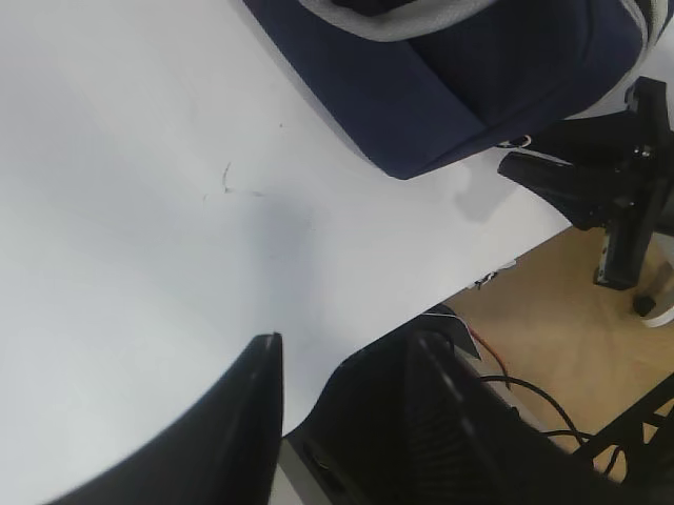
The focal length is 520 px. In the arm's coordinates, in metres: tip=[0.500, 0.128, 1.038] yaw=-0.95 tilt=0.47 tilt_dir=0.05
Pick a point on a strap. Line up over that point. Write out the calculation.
Strap: pixel (419, 18)
Going straight down, the gripper lands at: (248, 293)
Error right in the picture ≈ 0.058 m
Error up in the picture ≈ 0.132 m
Picture right, in the arm's axes = (cos(yaw), sin(yaw)) = (cos(-0.95), sin(-0.95)) = (0.582, -0.813)
Picture up, in the arm's axes = (-sin(yaw), cos(yaw)) = (0.813, 0.582)
Move = error right * picture right + error up * picture up = 0.058 * (0.582, -0.813) + 0.132 * (0.813, 0.582) = (0.141, 0.030) m
New position = tip + move = (0.500, 0.128) + (0.141, 0.030) = (0.641, 0.158) m
Length of the move = sqrt(0.141^2 + 0.030^2) = 0.144 m
Lined up before the move (within 0.02 m)? 0.144 >= 0.02, so no
